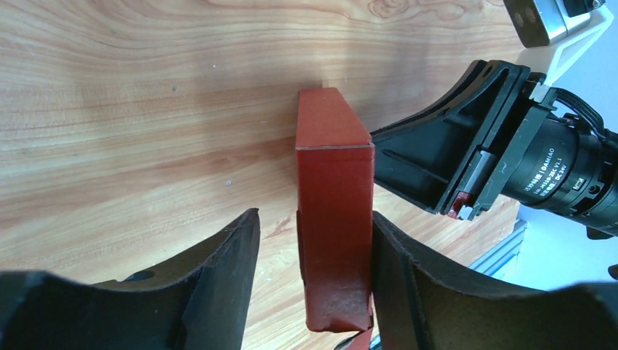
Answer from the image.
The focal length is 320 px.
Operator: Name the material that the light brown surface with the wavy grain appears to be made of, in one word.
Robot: Wood
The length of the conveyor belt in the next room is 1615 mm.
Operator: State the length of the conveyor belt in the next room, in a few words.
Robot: 1615 mm
Operator: Which has the larger distance to the camera, point 45,294 or point 345,201?
Robot: Point 345,201
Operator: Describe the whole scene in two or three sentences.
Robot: A pair of black gripper fingers reaches in from the bottom of the view around a reddish-brown, box-shaped object above a light wooden surface. On the right, another black robotic gripper with a cylindrical body and a cable is next to the same object. A pale bluish-white area is visible beyond the edge of the wood.
Operator: Estimate, in the real 3D scene, the distance from the box at 336,189 to point 45,294. Use millimetres.
Robot: Around 80 millimetres
Operator: Point 447,79 or point 242,130: which one is nearer the camera?
Robot: Point 242,130
Operator: Does point 568,16 lie farther from the camera than the box at 336,189?
Robot: Yep
